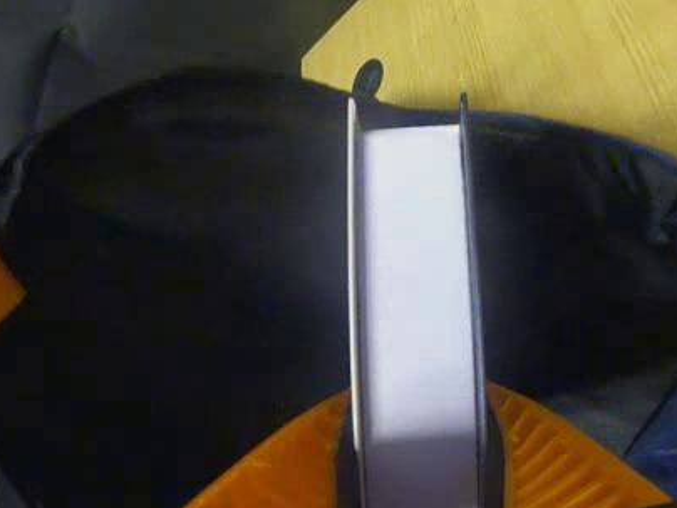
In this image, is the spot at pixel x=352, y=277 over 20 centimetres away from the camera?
no
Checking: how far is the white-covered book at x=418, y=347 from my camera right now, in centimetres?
approximately 13.8 centimetres
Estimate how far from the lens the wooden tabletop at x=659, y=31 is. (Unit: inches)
approximately 11.1 inches
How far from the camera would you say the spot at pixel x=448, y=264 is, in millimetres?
approximately 140 millimetres
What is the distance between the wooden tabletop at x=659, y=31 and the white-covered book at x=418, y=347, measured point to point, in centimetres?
approximately 30.4 centimetres
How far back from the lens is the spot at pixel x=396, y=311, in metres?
approximately 0.141 metres
